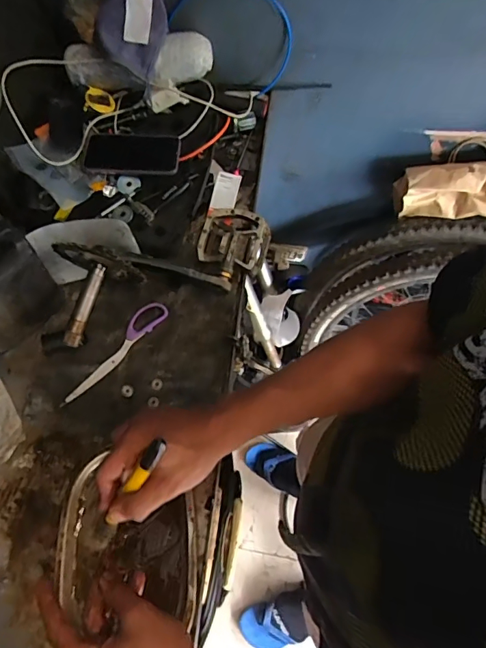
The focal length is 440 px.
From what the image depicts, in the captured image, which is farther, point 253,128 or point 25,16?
point 253,128

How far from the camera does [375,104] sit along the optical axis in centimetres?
86.7

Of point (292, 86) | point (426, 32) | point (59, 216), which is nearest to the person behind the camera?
point (59, 216)

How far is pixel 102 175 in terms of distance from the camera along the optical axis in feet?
2.189

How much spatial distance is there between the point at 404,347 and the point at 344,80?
599 mm

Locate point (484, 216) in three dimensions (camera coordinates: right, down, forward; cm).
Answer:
(47.8, -22.2, 94.1)

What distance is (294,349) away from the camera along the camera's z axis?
1310 mm

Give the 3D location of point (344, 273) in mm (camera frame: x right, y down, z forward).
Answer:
(241, -130, 1109)

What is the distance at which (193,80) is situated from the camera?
0.730m

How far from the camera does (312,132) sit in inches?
36.71

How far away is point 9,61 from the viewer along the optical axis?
23.38 inches

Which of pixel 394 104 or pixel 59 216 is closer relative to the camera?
pixel 59 216

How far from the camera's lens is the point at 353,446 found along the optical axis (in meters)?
0.461

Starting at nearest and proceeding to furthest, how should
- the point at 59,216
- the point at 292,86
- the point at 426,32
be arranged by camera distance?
the point at 59,216, the point at 426,32, the point at 292,86

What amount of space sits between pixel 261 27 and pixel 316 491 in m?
0.719

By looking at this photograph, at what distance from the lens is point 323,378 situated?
0.428 m

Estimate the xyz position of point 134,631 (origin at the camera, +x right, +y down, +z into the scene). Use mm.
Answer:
(-94, 254, 388)

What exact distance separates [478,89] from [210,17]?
518 mm

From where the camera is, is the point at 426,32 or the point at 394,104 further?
the point at 394,104

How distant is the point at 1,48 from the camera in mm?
578

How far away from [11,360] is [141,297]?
0.687ft

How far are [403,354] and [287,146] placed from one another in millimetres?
680

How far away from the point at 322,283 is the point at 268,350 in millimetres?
224
